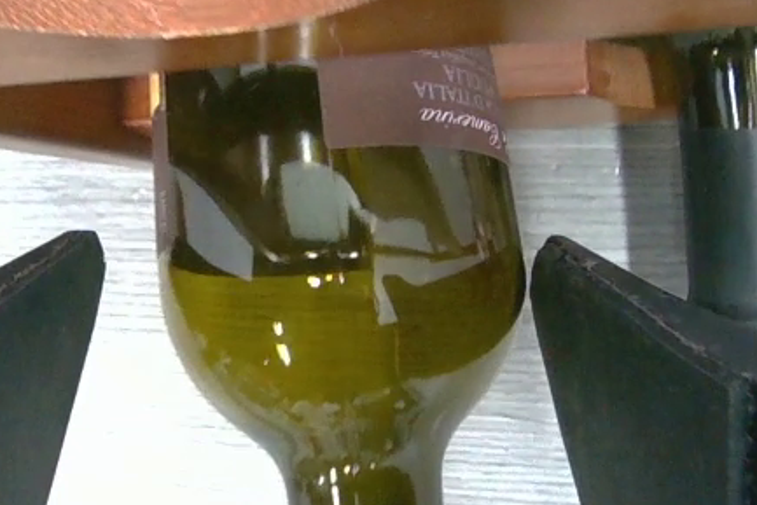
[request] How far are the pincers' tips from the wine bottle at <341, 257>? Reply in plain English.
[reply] Looks like 3.3 cm.
